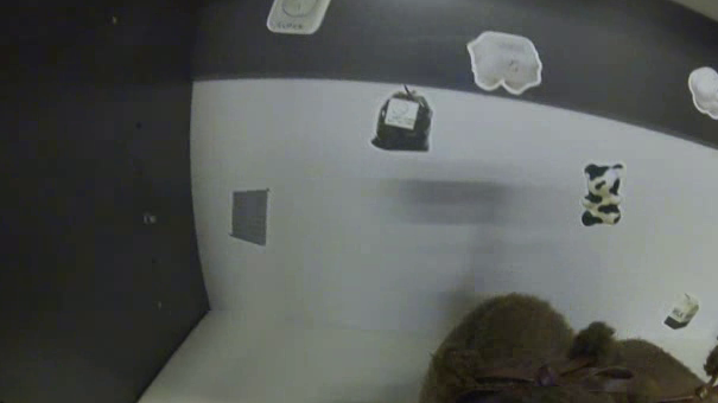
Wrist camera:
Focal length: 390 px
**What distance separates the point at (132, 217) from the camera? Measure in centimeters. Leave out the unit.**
20.7

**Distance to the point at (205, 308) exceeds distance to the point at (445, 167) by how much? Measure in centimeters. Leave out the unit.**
6.3

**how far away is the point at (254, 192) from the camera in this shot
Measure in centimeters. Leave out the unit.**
26.5

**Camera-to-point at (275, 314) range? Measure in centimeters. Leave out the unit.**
29.6

